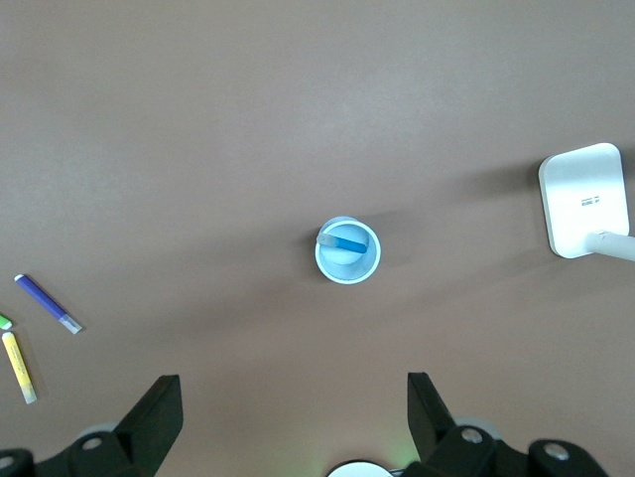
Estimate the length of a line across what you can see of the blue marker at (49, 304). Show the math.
True size ≈ 13.2 cm
Endpoints: (18, 275), (78, 331)
Apparent size = √((78 − 18)² + (331 − 275)²) = 82 px
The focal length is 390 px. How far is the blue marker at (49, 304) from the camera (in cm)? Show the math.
Depth = focal length × true size ÷ apparent size = 390 × 13.2 ÷ 82 = 62.8 cm
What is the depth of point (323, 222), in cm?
61.9
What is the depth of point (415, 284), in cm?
64.0
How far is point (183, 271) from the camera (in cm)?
63.5
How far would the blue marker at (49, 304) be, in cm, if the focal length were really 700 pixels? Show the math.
Depth = focal length × true size ÷ apparent size = 700 × 13.2 ÷ 82 = 112.7 cm
